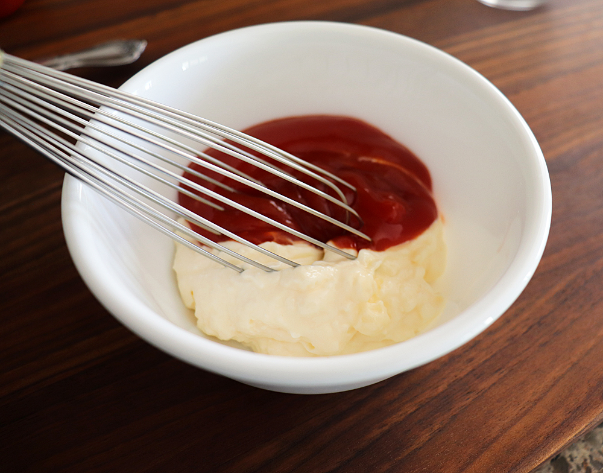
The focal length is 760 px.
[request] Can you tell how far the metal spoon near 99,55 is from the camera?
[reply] 0.381m
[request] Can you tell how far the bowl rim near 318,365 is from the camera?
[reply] 0.234m
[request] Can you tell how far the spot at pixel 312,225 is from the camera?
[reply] 0.318m
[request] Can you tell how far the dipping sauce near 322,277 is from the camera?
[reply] 0.280m
